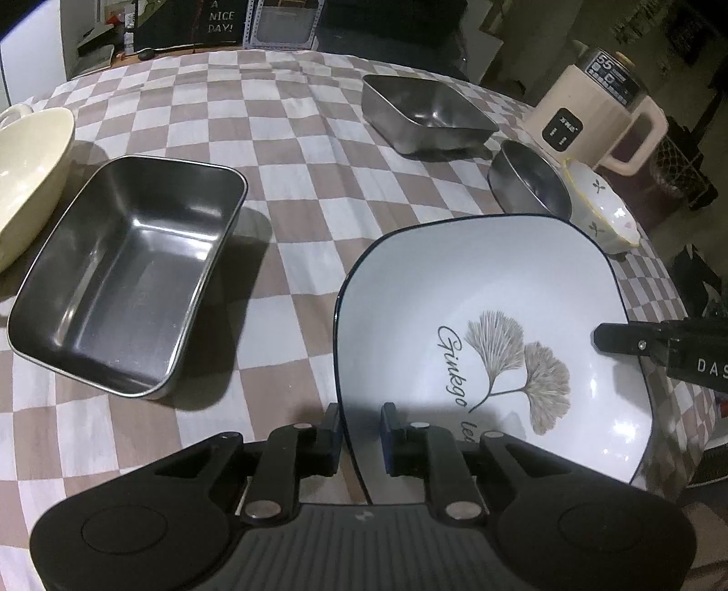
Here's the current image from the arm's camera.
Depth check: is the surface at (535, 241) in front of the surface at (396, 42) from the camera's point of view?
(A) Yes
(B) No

(A) Yes

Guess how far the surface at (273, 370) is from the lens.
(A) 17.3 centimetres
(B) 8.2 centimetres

(A) 17.3 centimetres

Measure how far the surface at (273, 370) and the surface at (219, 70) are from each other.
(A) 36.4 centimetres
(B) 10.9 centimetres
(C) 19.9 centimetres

(A) 36.4 centimetres

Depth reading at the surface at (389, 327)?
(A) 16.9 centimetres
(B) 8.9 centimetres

(A) 16.9 centimetres

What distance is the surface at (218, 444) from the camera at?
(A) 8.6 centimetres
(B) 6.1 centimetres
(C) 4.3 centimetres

(A) 8.6 centimetres

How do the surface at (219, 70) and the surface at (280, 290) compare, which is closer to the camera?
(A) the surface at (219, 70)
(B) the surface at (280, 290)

(B) the surface at (280, 290)

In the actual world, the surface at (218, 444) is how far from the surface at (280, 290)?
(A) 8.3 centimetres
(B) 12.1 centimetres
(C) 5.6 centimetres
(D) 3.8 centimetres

(B) 12.1 centimetres

